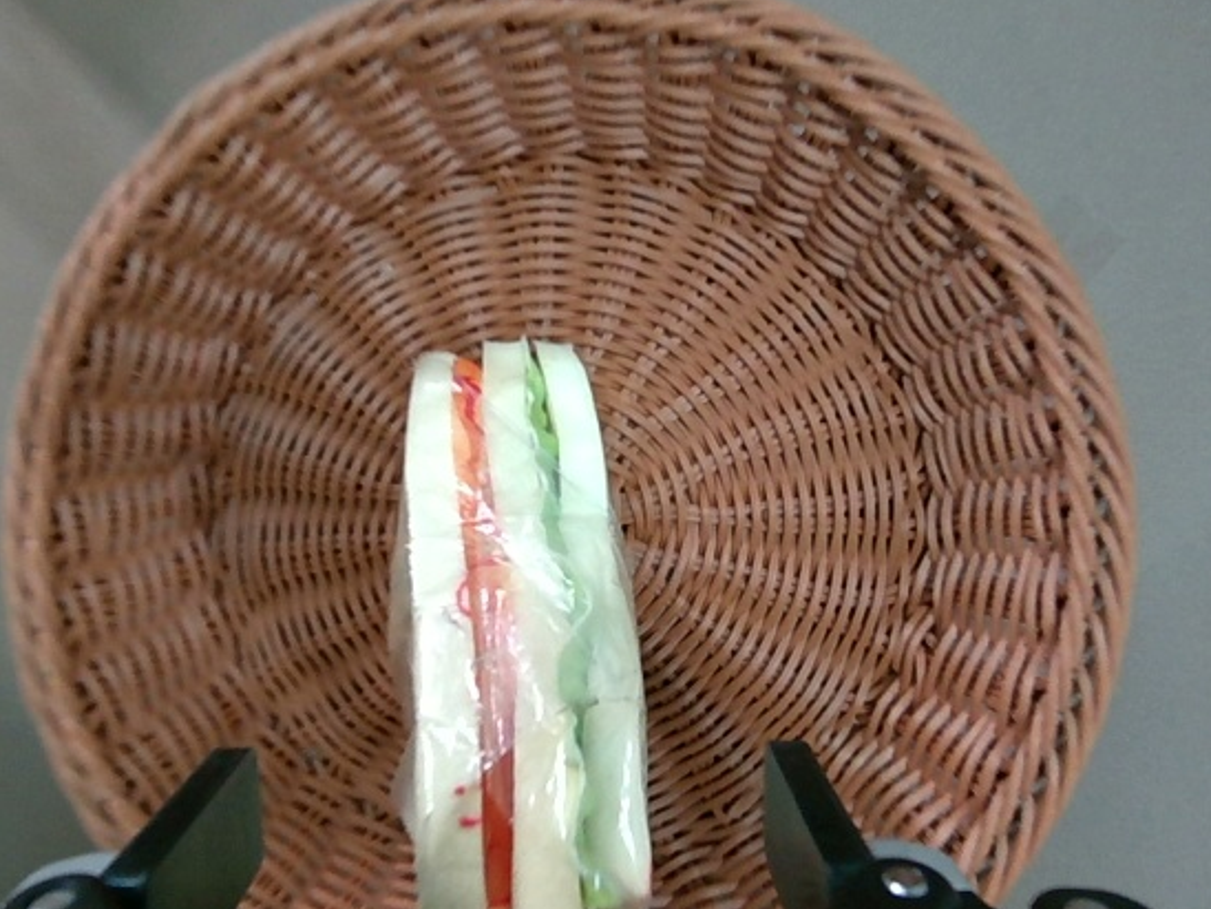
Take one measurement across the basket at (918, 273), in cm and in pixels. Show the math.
Physical size ~ 29.2 cm
Edge pixels: (9, 461), (1128, 461)
Size in pixels = 1128 - 9 = 1119 px
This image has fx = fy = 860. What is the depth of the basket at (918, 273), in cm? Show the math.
Distance from the camera = focal length * physical size / size in pixels = 860 * 29.2 / 1119 = 22.4 cm
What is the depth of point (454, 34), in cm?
22.0
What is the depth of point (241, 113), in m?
0.220
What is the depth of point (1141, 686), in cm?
26.9
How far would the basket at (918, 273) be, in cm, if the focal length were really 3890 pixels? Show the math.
Distance from the camera = focal length * physical size / size in pixels = 3890 * 29.2 / 1119 = 101.5 cm
